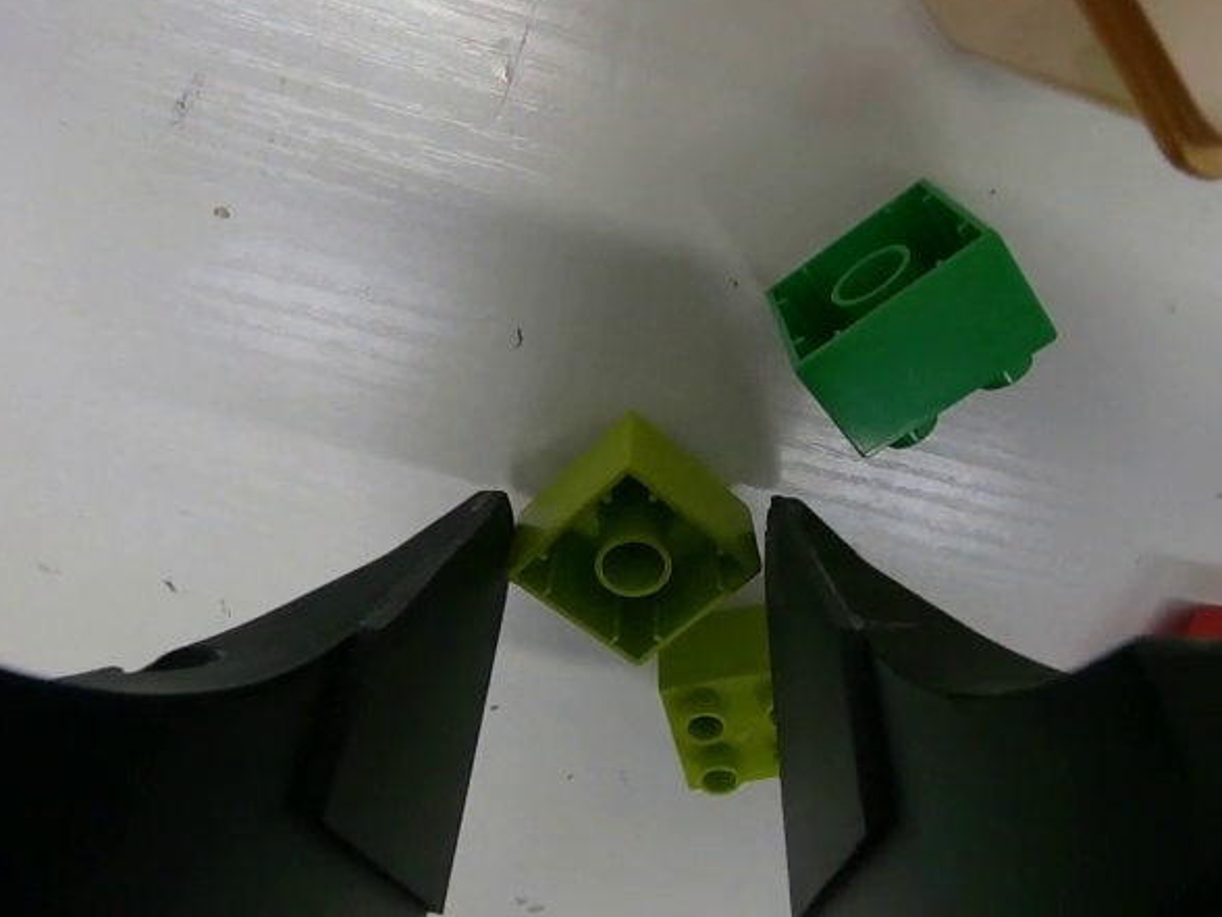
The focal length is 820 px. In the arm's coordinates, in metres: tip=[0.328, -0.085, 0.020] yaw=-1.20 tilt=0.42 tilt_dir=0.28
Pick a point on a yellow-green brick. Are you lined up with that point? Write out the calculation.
Yellow-green brick: at (634, 568)
Going straight down, the gripper lands at: (623, 516)
Offset right in the image ≈ 0.001 m
Offset up in the image ≈ -0.005 m
Image right, in the arm's axes = (cos(yaw), sin(yaw)) = (cos(-1.20), sin(-1.20)) = (0.362, -0.932)
Image up, in the arm's axes = (-sin(yaw), cos(yaw)) = (0.932, 0.362)
Move = offset right × image right + offset up × image up = 0.001 × (0.362, -0.932) + (-0.005) × (0.932, 0.362) = (-0.004, -0.003) m
Goal = tip + move = (0.328, -0.085) + (-0.004, -0.003) = (0.324, -0.088) m
Length of the move = √((-0.004)² + (-0.003)²) = 0.005 m
Lined up (within 0.02 m)? 0.005 < 0.02, so yes
